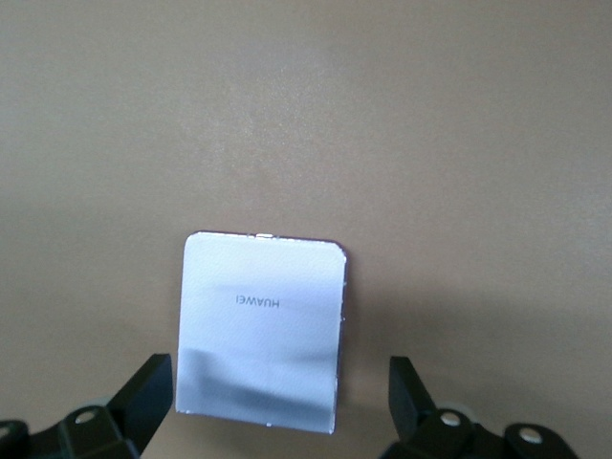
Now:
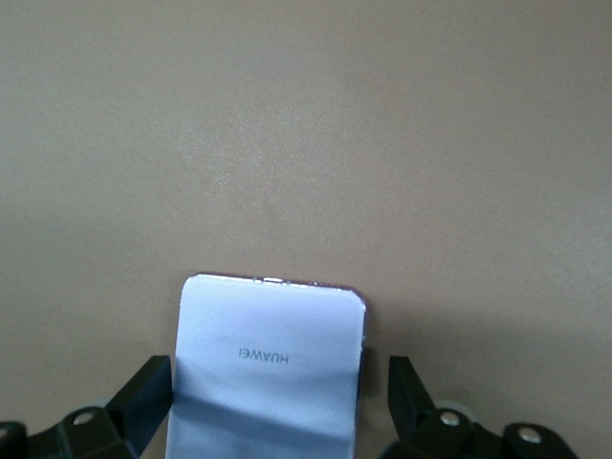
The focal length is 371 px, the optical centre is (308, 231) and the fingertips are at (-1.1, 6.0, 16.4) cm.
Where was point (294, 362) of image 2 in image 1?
[284, 306]
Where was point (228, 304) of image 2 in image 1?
[225, 257]
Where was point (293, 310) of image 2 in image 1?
[282, 261]
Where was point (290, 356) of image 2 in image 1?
[280, 301]
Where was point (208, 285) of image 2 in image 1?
[207, 241]
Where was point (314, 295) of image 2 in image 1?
[300, 248]
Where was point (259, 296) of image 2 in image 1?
[252, 250]
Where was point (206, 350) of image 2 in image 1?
[207, 298]
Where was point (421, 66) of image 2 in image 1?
[398, 36]
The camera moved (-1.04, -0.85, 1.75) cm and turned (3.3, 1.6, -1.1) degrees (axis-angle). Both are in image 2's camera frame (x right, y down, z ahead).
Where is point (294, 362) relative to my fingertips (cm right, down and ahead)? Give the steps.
Same point in image 1: (284, 306)
Lens distortion: small
Without the rotation = (284, 306) rotated by (-3.3, -1.6, 1.1) degrees = (272, 328)
Disparity in y = 328 − 362 = -34 px
Pixels from centre = 328 − 231 = 97 px
Depth = (focal length × move down − pixels from centre × move ahead) ÷ disparity = (371 × (-0.85) − 97 × 1.75) ÷ (-34) = (-315.35 − 169.75) ÷ (-34) = -485.1 ÷ (-34) = 14.3 cm
Right of the camera = (x − centre x) × depth ÷ focal length = (294 − 308) × 14.3 ÷ 371 = -0.5 cm
Down from the camera = (y − centre y) × depth ÷ focal length = (362 − 231) × 14.3 ÷ 371 = 5.0 cm
From the fingertips = (right, down, depth) − fingertips = (-0.5, 5.0, 14.3) − (-1.1, 6.0, 16.4) = (0.6, -1.0, -2.1) cm
Between the fingers? maybe
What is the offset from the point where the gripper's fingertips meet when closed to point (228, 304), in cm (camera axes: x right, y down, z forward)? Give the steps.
Same point in image 1: (225, 257)
Lens distortion: small
Without the rotation = (225, 257) rotated by (-3.3, -1.6, 1.1) degrees = (213, 277)
Disparity in y = 277 − 304 = -27 px
Pixels from centre = 277 − 231 = 46 px
Depth = (focal length × move down − pixels from centre × move ahead) ÷ disparity = (371 × (-0.85) − 46 × 1.75) ÷ (-27) = (-315.35 − 80.5) ÷ (-27) = -395.85 ÷ (-27) = 14.7 cm
Right of the camera = (x − centre x) × depth ÷ focal length = (228 − 308) × 14.7 ÷ 371 = -3.2 cm
Down from the camera = (y − centre y) × depth ÷ focal length = (304 − 231) × 14.7 ÷ 371 = 2.9 cm
From the fingertips = (right, down, depth) − fingertips = (-3.2, 2.9, 14.7) − (-1.1, 6.0, 16.4) = (-2.1, -3.1, -1.7) cm
Between the fingers? no
